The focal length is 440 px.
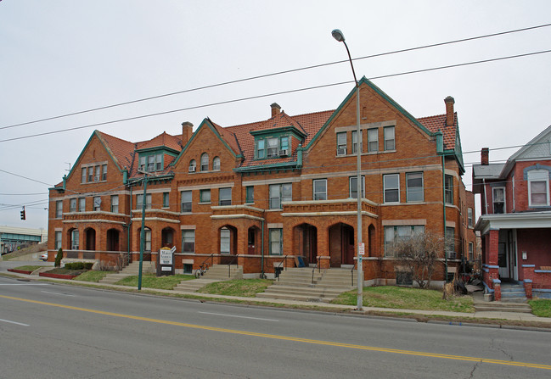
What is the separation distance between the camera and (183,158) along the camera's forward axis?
120 ft

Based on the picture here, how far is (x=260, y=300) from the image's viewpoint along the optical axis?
2191 cm

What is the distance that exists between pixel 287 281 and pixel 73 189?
28.7m

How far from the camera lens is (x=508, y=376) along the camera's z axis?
823cm

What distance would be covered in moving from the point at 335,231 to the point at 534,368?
20.0 metres

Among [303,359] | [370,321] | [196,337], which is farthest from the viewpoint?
[370,321]

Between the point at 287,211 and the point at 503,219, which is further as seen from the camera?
the point at 287,211

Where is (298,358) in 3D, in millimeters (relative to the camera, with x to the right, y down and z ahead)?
(493, 3631, 9547)

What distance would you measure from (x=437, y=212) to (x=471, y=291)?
4.76m

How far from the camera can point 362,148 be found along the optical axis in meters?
28.7

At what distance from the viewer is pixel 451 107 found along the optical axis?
90.7 ft

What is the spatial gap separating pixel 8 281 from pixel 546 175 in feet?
115

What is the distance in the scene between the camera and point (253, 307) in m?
20.3

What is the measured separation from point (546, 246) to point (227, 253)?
1999cm

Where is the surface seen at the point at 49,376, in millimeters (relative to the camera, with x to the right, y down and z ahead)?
(-4058, 3371, 7980)

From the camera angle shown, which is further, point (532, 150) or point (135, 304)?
point (532, 150)

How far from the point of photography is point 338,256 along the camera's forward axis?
94.7 feet

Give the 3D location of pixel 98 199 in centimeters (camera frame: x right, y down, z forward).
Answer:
(-1665, 96, 4188)

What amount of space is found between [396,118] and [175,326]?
64.8ft

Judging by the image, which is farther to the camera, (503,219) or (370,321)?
(503,219)

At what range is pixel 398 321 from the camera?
54.1 ft

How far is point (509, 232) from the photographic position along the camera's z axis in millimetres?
26609

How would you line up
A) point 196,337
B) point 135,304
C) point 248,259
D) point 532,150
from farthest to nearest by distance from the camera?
1. point 248,259
2. point 532,150
3. point 135,304
4. point 196,337
